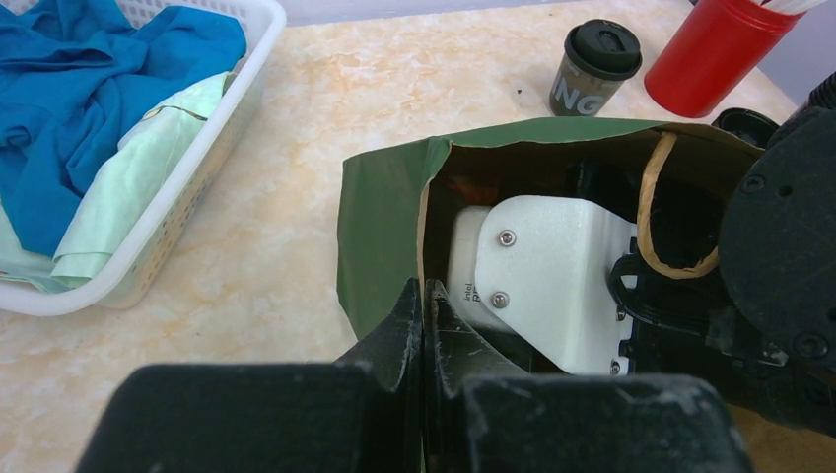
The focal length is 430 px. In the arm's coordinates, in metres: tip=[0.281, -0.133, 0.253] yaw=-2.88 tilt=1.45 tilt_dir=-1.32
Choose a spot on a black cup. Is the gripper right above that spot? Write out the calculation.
Black cup: pixel (601, 58)
Going straight down, the gripper lands at: (386, 419)
Gap right in the image ≈ 0.204 m
Gap up in the image ≈ 0.346 m
Image right, in the arm's axes = (cos(yaw), sin(yaw)) = (cos(-2.88), sin(-2.88)) = (-0.966, -0.259)
Image up, in the arm's axes = (-sin(yaw), cos(yaw)) = (0.259, -0.966)
Move = gap right · image right + gap up · image up = 0.204 · (-0.966, -0.259) + 0.346 · (0.259, -0.966) = (-0.107, -0.387) m
Target = tip + move = (0.281, -0.133) + (-0.107, -0.387) = (0.174, -0.520) m
Distance to move = √((-0.107)² + (-0.387)²) = 0.402 m
Lined up (within 0.02 m)? 0.402 ≥ 0.02, so no
